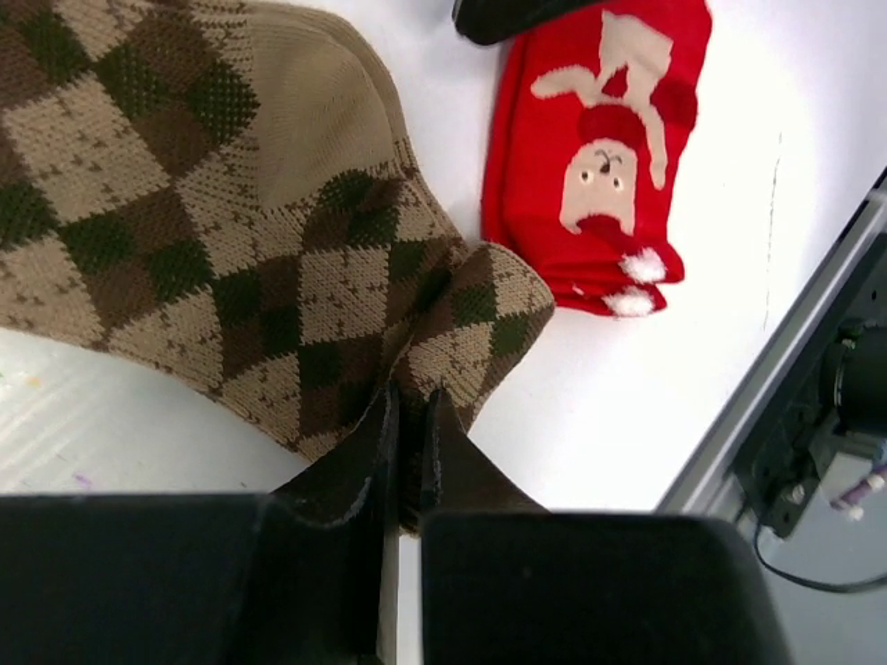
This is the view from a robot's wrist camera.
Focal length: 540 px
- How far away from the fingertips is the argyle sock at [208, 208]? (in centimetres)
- 7.2 centimetres
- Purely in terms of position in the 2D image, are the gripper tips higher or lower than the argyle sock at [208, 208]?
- lower
